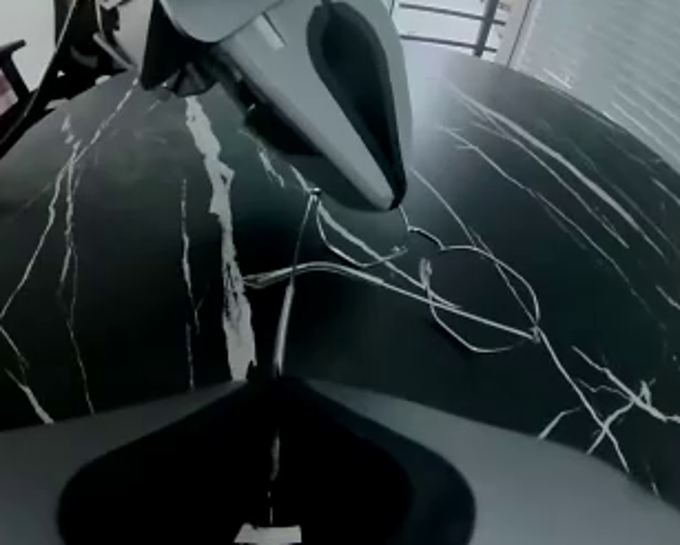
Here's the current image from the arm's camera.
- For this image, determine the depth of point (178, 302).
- Roughly 6.4 inches from the viewpoint.
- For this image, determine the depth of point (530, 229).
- Roughly 9.3 inches from the viewpoint.
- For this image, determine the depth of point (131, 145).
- Roughly 9.1 inches from the viewpoint.
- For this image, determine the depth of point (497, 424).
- Roughly 6.0 inches from the viewpoint.
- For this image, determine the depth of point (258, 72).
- Roughly 3.5 inches from the viewpoint.
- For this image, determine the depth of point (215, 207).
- Roughly 8.0 inches from the viewpoint.
